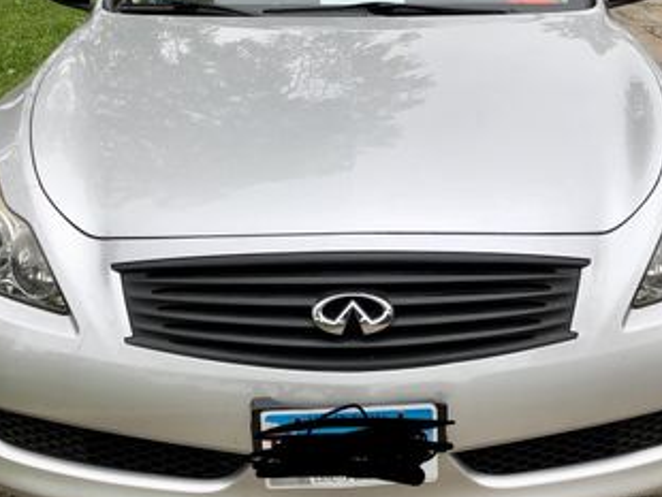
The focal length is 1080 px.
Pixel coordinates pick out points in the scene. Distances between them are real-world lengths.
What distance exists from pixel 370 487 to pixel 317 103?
3.14 ft

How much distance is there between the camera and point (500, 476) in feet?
7.33

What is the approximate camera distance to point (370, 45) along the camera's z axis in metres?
3.03

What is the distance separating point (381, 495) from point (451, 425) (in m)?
0.21

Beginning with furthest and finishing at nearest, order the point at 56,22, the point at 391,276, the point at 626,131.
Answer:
1. the point at 56,22
2. the point at 626,131
3. the point at 391,276

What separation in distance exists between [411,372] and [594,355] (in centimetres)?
37

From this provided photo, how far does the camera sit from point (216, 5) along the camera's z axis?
3.51 m

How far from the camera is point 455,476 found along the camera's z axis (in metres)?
2.19

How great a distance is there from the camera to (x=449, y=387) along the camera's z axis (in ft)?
6.90

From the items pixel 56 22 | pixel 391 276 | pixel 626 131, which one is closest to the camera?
pixel 391 276

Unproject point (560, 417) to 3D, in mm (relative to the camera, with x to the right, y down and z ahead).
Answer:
(458, 336, 2144)

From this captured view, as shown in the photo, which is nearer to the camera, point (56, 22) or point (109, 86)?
point (109, 86)

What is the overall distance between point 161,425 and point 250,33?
1.44 meters

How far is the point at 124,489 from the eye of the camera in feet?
7.47

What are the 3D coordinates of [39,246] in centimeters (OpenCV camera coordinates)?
(-61, -1, 230)

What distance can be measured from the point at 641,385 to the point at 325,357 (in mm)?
645

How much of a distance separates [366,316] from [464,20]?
1.51 meters

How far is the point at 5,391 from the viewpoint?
2.27 metres

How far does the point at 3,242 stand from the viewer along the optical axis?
2.37 meters

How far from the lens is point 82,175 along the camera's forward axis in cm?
243

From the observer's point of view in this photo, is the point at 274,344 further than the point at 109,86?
No

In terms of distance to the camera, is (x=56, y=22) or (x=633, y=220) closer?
(x=633, y=220)

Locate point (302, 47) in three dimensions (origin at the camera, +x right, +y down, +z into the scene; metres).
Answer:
(-0.08, -0.57, 3.04)
